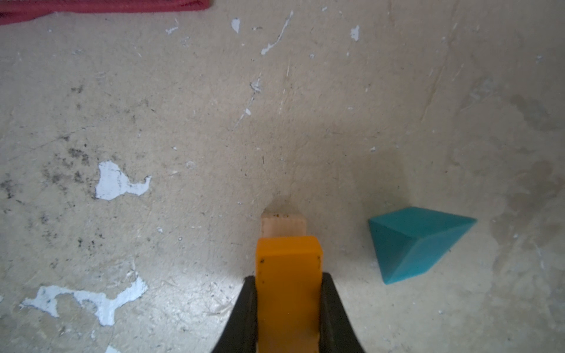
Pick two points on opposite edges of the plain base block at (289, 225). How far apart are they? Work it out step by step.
Actual size ~ 2.4 cm
Edges: (261, 225), (306, 225)
Size in pixels = 306 - 261 = 45 px
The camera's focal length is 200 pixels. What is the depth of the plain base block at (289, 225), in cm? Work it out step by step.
Depth = focal length * actual size / size in pixels = 200 * 2.4 / 45 = 10.7 cm
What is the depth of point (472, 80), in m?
0.12
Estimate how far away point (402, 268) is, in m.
0.11
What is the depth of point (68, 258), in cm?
11.5
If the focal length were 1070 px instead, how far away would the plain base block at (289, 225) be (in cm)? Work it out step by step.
Depth = focal length * actual size / size in pixels = 1070 * 2.4 / 45 = 57.1 cm
